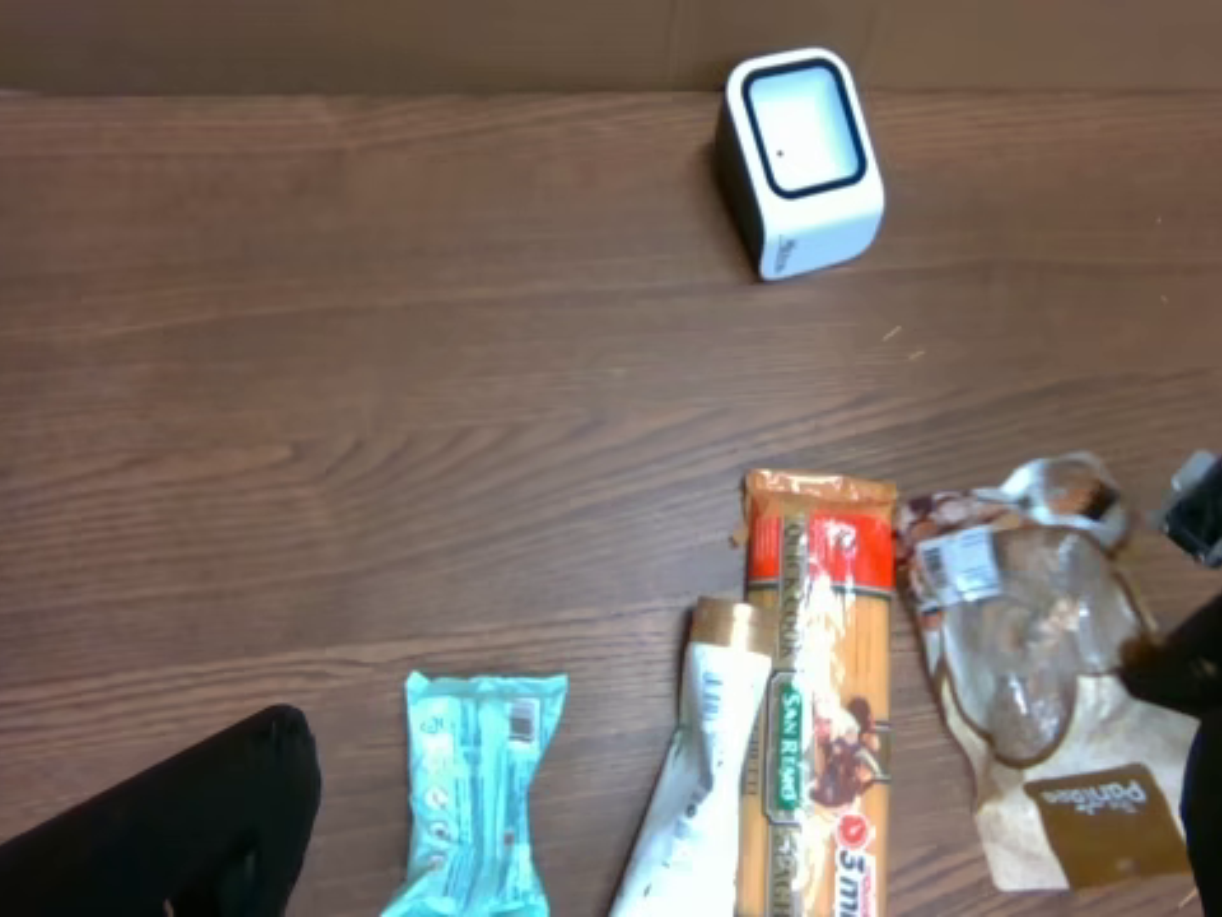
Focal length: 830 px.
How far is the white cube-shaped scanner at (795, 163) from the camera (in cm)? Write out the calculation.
Physical size ≈ 14.0 cm
Opposite edges: (764, 56), (825, 266)
Size in pixels = √((825 − 764)² + (266 − 56)²) = 219 px
Depth = focal length × physical size ÷ size in pixels = 830 × 14.0 ÷ 219 = 53.1 cm
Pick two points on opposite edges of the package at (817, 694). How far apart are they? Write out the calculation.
Physical size ≈ 7.2 cm
Opposite edges: (767, 694), (887, 696)
Size in pixels = √((887 − 767)² + (696 − 694)²) = 120 px
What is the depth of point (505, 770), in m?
0.43
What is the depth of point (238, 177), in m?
0.54
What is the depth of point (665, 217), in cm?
58.4
